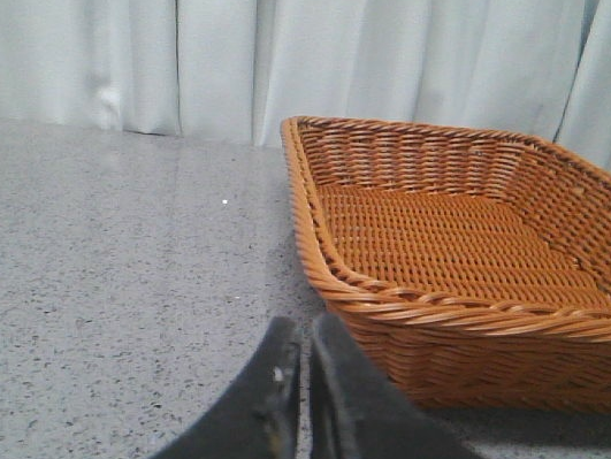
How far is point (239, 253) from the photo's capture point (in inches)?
14.97

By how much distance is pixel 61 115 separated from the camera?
628mm

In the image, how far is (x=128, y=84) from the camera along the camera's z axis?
0.610 meters

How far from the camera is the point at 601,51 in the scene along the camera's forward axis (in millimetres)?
608

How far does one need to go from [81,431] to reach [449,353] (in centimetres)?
14.5

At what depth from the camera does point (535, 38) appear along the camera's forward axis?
59.0cm

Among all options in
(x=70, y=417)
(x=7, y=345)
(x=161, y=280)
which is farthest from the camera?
(x=161, y=280)

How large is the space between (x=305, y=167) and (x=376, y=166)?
6.60 inches

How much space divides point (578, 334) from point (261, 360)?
0.507ft

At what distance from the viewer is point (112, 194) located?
0.454m

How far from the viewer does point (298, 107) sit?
633mm

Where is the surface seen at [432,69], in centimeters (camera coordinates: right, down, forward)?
(14.3, -18.1, 64.2)

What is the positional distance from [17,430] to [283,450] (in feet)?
0.631

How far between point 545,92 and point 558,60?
0.035 metres

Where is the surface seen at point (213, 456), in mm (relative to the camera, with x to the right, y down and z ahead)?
(-10, 25, 63)

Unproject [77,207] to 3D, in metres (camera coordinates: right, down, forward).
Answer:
(-0.169, -0.016, 0.421)

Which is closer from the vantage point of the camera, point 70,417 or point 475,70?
point 70,417

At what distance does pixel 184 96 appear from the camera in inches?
24.35

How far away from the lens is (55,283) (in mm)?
318

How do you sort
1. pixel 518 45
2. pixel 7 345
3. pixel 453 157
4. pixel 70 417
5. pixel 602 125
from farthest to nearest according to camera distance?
pixel 602 125 → pixel 518 45 → pixel 453 157 → pixel 7 345 → pixel 70 417

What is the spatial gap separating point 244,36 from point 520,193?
1.043 feet

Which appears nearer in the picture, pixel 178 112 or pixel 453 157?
pixel 453 157

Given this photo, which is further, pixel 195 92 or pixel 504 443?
pixel 195 92
